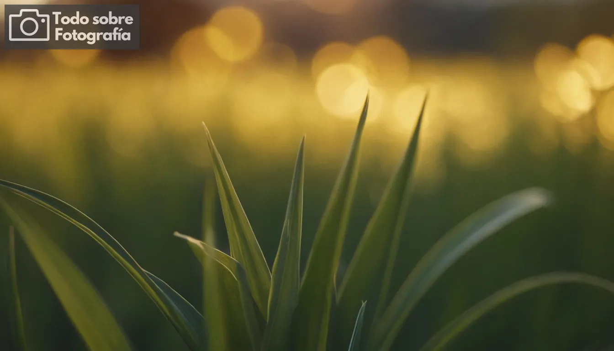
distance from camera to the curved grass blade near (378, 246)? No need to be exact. 12 inches
